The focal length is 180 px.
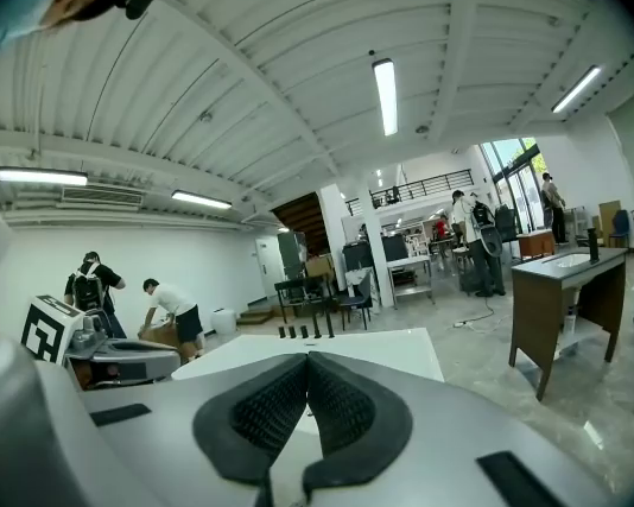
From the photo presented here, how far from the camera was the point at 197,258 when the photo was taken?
3515mm

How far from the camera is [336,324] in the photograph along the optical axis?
9.110 feet

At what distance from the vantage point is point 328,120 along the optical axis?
2.104 m

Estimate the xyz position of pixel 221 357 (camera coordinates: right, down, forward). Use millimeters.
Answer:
(-658, 721, 1028)

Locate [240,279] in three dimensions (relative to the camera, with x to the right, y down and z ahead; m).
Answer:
(-2.056, 0.693, 4.525)

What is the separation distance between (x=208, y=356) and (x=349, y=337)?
3.351 ft

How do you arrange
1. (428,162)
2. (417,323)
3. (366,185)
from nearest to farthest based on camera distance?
1. (417,323)
2. (366,185)
3. (428,162)

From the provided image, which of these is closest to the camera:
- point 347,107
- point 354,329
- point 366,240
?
point 347,107

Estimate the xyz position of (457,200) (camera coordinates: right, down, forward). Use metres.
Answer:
(2.214, -0.858, 2.380)

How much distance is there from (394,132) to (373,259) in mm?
2084

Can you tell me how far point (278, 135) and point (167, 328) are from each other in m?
3.144

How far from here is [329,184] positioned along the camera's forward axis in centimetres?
362.5

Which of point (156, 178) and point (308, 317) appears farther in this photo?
point (308, 317)

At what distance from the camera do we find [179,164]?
203.4cm

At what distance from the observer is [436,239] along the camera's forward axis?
13.694 ft

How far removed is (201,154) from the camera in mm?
2052

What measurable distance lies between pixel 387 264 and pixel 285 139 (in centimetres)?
261.9

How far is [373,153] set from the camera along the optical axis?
3171 millimetres

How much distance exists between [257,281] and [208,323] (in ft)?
6.349

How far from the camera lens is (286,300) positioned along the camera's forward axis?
12.379 ft

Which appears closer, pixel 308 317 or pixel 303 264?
pixel 308 317

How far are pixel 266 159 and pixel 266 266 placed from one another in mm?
3429

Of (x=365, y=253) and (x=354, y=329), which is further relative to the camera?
(x=365, y=253)
